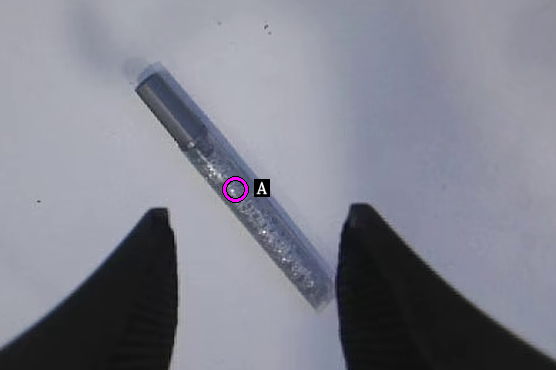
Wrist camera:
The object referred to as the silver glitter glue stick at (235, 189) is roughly 14 cm long.
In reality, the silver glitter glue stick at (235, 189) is 2 cm wide.
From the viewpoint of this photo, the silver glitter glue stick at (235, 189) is 25 cm away.
